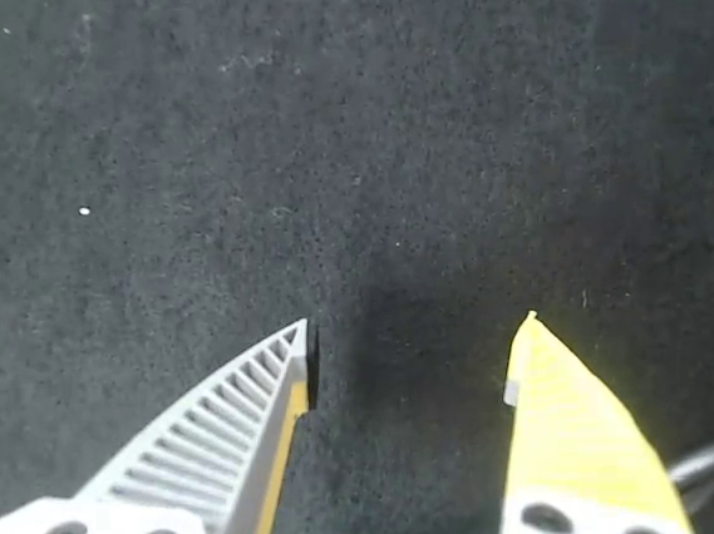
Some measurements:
Relative to the camera, the surface at (653, 444) sits at a depth of 13.9 centimeters.
The distance from the camera to the surface at (82, 4) is 14.0 centimeters.
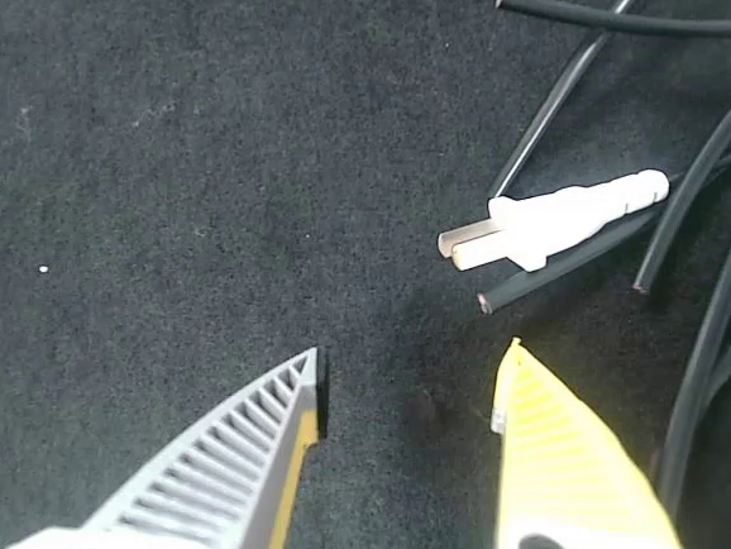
Relative to the camera, the surface at (423, 423) sits at a depth of 14.7 centimeters.
The distance from the camera to the surface at (729, 535) is 13.5 centimeters.
